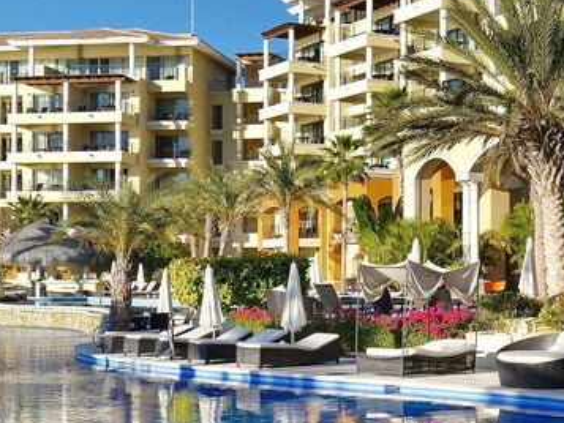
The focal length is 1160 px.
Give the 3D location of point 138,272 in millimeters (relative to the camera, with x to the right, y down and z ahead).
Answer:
(-5152, 2178, 41744)

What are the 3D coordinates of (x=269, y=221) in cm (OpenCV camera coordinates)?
(-71, 58, 6575)

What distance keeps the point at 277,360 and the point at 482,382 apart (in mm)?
4793

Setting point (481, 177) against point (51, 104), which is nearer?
point (481, 177)

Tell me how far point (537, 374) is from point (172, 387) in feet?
22.7

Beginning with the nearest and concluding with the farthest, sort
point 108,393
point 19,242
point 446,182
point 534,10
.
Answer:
point 108,393
point 534,10
point 19,242
point 446,182

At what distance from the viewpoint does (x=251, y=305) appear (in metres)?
32.9

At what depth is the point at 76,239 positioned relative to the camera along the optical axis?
1584 inches

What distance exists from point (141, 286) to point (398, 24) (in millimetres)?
19362

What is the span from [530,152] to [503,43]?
2408 millimetres

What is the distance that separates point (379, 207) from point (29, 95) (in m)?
34.0

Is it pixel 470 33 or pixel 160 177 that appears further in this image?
pixel 160 177

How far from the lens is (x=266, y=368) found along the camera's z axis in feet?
75.5

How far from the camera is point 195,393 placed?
67.8ft

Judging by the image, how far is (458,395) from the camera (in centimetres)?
1882

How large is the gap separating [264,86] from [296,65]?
5.50m

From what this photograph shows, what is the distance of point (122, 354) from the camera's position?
89.5 ft

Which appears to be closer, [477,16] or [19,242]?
[477,16]

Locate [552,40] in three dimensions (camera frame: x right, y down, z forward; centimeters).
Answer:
(559, -355, 2413)

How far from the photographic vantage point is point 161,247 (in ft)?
190

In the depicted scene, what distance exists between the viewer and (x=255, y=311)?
93.7ft

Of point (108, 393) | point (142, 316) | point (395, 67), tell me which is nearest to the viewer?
point (108, 393)

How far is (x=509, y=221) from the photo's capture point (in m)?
39.6
